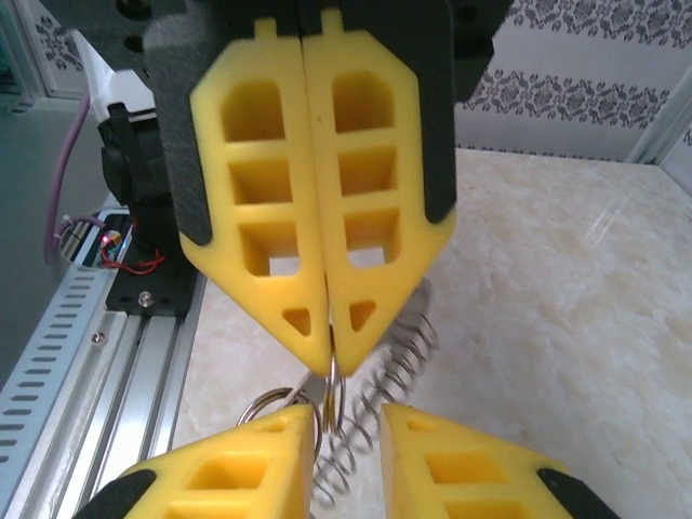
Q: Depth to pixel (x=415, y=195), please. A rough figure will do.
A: 8 centimetres
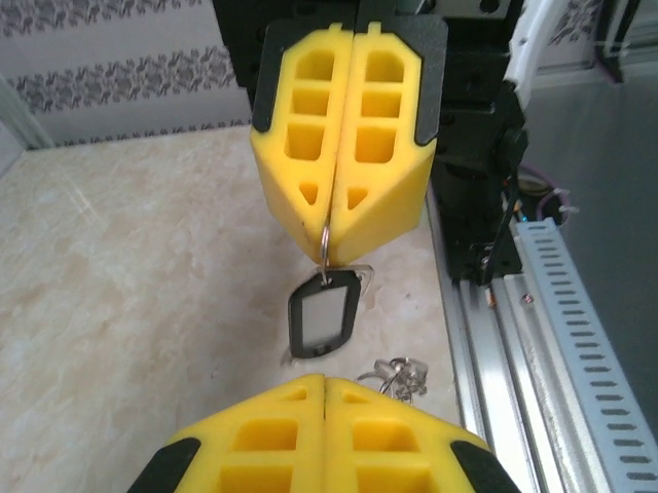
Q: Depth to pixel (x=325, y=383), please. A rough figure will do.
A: 9 centimetres
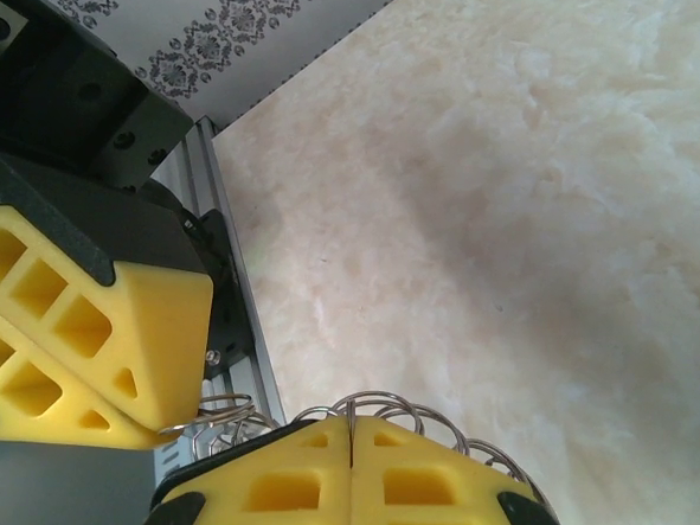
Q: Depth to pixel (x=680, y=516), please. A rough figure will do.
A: 22 centimetres
